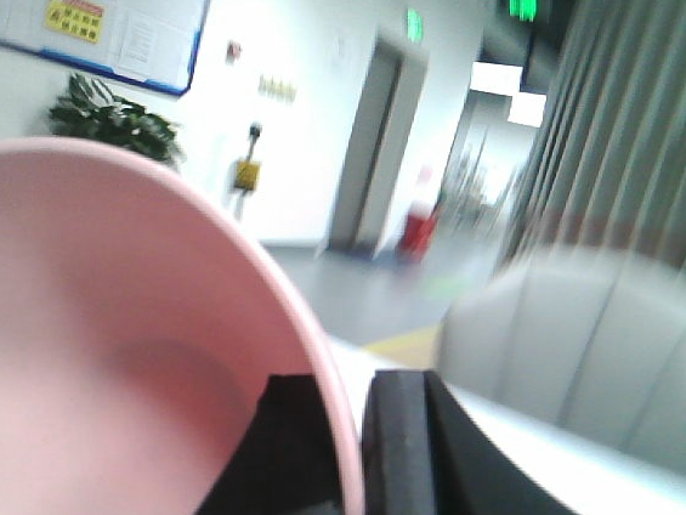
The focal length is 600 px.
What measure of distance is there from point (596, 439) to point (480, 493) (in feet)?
3.647

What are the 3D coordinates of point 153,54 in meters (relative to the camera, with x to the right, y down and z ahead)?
(-0.960, -1.030, 3.037)

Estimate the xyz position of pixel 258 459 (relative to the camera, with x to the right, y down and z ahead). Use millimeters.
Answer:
(-13, 30, 89)

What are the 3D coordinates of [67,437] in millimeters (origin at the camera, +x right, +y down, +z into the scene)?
(-72, 47, 157)

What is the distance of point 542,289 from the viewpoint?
112.7 centimetres

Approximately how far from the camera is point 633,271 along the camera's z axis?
1121 mm

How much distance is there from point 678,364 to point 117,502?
1.028m

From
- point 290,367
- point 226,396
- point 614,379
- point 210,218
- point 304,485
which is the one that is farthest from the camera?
point 614,379

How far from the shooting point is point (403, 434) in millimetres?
92

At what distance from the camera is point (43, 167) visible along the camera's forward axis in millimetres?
116

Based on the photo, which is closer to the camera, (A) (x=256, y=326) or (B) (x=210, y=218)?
(B) (x=210, y=218)

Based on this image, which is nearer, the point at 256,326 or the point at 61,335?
the point at 256,326

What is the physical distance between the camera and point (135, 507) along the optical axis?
15.3 cm

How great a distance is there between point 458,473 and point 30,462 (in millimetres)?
123

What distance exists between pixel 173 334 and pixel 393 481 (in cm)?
8.6

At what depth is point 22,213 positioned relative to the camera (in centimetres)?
12.9

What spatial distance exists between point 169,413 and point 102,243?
49mm

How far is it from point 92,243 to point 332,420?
79mm

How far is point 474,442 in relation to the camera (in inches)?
3.43

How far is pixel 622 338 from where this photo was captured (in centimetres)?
106.5

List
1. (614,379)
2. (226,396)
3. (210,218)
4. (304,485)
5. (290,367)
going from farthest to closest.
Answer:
(614,379)
(226,396)
(290,367)
(210,218)
(304,485)

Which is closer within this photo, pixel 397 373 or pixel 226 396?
pixel 397 373

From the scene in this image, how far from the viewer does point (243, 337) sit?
0.454 ft
